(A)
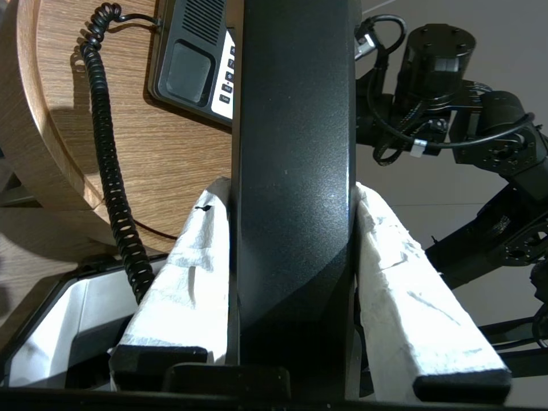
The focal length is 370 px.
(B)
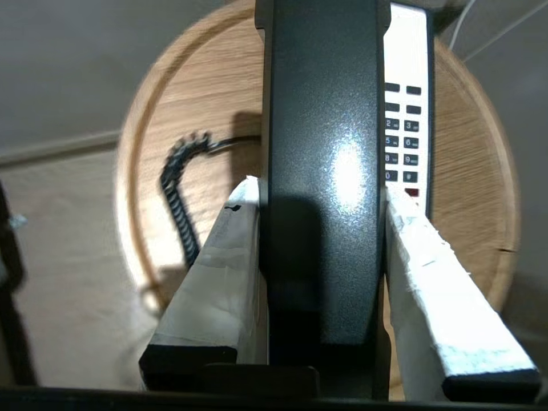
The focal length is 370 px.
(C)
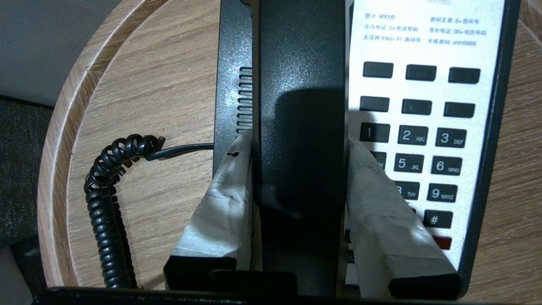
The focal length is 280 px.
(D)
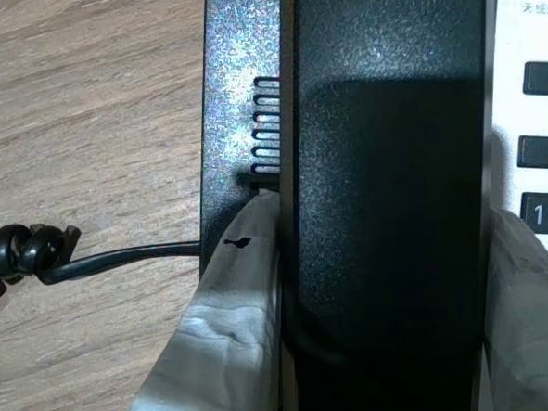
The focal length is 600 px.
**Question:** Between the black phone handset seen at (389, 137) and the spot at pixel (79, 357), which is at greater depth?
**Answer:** The spot at pixel (79, 357).

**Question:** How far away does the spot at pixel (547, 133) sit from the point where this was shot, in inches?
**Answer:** 5.5 inches.

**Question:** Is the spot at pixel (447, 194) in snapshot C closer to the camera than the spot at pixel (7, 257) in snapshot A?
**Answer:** Yes.

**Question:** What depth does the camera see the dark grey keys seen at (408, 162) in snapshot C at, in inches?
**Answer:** 5.7 inches.

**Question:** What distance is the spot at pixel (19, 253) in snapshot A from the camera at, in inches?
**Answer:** 31.9 inches.

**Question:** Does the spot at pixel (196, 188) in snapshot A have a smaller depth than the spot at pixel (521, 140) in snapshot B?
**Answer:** Yes.

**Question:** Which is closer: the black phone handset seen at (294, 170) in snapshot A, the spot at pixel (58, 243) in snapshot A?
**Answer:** The black phone handset seen at (294, 170) in snapshot A.

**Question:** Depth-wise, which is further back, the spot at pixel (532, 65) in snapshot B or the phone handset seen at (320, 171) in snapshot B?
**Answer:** The spot at pixel (532, 65) in snapshot B.

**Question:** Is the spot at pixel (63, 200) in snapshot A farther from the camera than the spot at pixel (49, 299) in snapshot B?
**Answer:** No.

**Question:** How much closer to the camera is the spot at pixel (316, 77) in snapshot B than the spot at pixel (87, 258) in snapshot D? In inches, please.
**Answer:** 2.6 inches.

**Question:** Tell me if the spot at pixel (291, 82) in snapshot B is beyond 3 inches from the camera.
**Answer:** Yes.

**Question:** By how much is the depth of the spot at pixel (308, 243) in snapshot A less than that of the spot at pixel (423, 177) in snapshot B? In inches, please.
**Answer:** 9.5 inches.

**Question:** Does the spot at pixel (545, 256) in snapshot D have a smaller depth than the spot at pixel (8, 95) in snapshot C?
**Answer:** Yes.

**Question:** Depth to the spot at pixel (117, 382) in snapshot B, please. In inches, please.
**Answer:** 32.6 inches.

